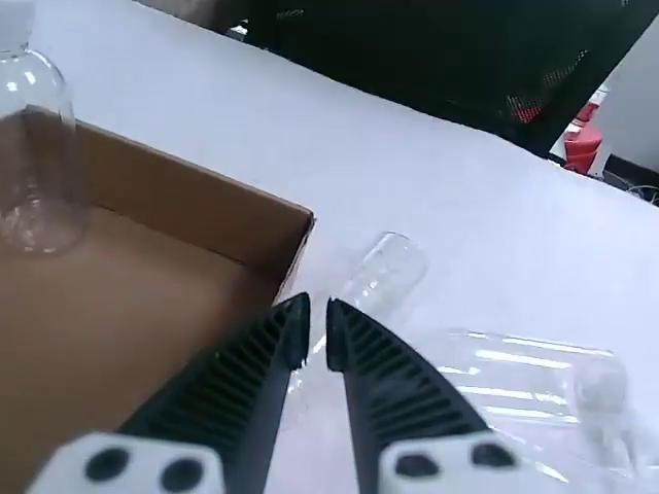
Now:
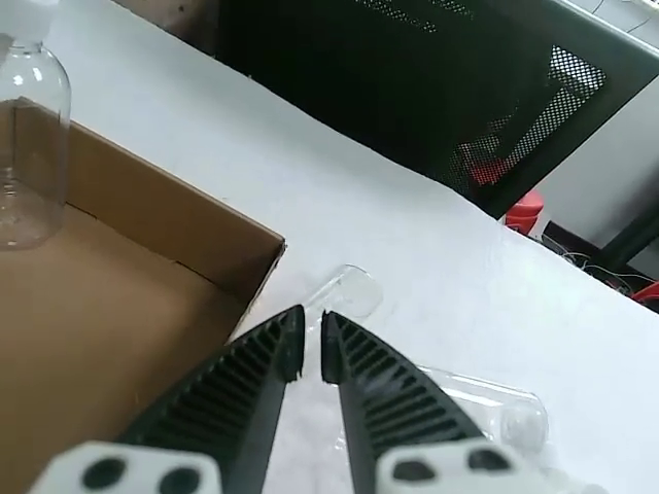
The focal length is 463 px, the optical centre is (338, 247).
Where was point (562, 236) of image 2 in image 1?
[624, 168]
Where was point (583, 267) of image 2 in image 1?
[652, 200]
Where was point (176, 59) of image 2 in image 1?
[189, 40]
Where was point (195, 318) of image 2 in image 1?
[232, 306]
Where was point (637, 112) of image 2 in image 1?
out of view
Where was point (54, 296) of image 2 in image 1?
[90, 300]
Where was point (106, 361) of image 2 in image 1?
[147, 359]
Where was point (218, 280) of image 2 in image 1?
[252, 264]
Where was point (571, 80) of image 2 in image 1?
out of view
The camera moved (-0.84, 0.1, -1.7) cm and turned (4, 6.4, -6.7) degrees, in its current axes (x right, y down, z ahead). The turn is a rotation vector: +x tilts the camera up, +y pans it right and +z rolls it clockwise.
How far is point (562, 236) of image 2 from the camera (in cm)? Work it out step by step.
In image 1: (624, 168)
Lens distortion: small
Without the rotation = (624, 168) rotated by (-4, -6.4, 6.7) degrees = (560, 233)
Parallax in y = 233 - 236 = -3 px, too small to triangulate
Estimated depth ≈ 188.7 cm
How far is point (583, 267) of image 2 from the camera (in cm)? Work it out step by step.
In image 1: (652, 200)
Lens distortion: small
Without the rotation = (652, 200) rotated by (-4, -6.4, 6.7) degrees = (582, 266)
Parallax in x = 582 - 583 = -1 px, too small to triangulate
Estimated depth ≈ 179.7 cm
